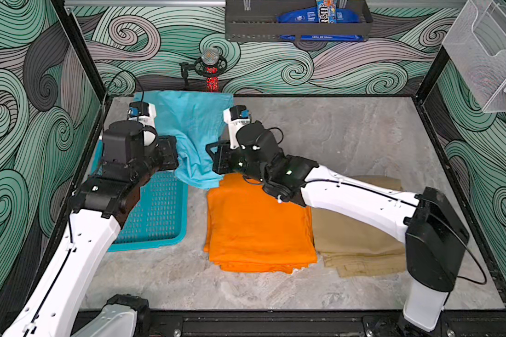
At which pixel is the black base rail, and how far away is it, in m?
(165, 332), 0.740 m
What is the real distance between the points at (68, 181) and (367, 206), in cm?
92.3
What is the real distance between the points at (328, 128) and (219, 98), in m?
0.448
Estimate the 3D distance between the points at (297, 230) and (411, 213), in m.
0.445
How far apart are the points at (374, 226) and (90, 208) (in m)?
0.436
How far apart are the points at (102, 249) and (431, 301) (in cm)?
53.5
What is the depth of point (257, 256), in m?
0.827
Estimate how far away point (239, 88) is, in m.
1.253
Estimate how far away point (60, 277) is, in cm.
42.9
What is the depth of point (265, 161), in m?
0.611
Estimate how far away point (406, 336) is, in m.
0.649
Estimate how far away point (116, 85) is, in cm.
125.1
